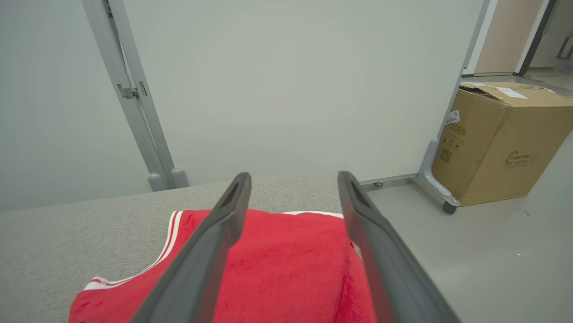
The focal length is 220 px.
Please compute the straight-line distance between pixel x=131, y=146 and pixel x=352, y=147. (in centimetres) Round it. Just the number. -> 66
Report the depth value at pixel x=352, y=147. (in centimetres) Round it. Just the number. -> 75
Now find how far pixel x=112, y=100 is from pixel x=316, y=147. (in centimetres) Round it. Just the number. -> 57
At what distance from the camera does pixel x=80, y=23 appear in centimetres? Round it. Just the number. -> 45
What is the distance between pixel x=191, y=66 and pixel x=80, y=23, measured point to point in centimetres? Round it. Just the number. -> 24
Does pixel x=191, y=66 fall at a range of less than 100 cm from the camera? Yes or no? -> Yes.
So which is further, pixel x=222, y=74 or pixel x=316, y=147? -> pixel x=316, y=147
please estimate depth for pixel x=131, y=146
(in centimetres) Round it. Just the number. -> 60
